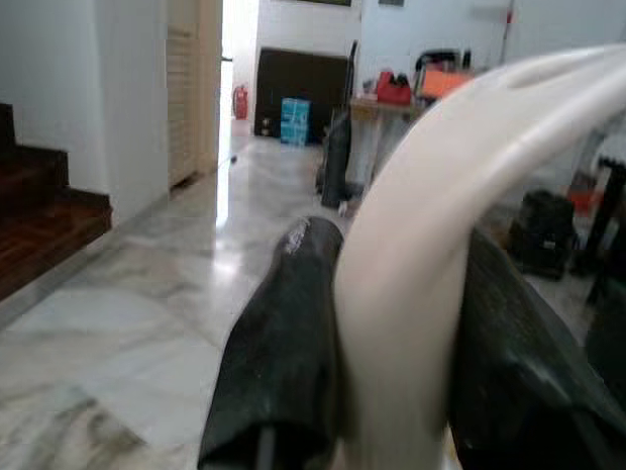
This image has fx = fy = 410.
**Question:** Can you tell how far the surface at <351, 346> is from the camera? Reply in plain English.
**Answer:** Looks like 64 mm.

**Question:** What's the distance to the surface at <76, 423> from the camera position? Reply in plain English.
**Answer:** It's about 944 mm away.

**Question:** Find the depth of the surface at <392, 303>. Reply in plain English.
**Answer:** It's roughly 59 mm from the lens.

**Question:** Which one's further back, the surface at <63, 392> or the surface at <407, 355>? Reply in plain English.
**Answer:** It would be the surface at <63, 392>.

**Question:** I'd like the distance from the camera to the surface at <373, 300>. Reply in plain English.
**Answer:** Looks like 60 mm.

